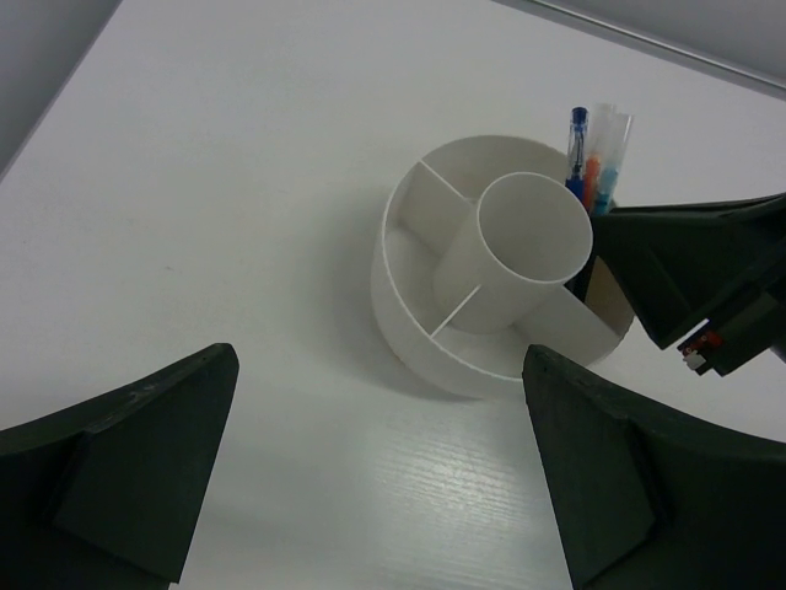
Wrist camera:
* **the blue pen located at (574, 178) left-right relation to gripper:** right
